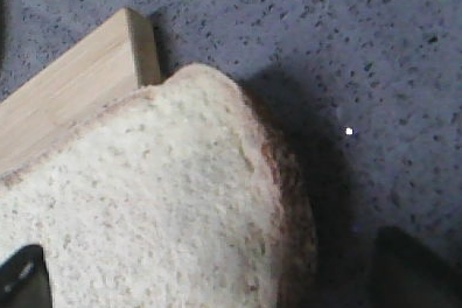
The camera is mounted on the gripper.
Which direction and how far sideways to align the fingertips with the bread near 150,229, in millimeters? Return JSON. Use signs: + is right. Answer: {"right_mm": -20}
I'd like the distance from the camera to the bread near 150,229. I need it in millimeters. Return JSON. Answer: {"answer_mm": 175}
